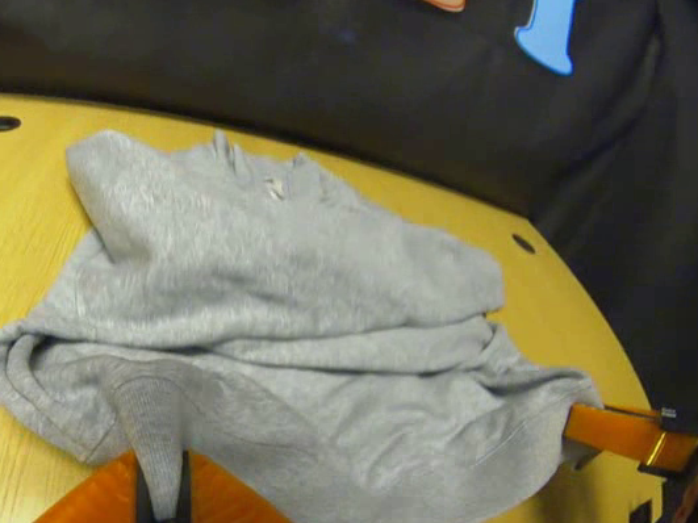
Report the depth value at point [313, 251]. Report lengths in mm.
Approximately 265 mm.
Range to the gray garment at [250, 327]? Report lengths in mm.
Maybe 231 mm.
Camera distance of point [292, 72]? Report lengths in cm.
50.0 cm.
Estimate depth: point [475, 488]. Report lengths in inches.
8.8 in, roughly.
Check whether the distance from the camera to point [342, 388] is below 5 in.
Nope.
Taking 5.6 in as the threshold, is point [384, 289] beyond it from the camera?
Yep.
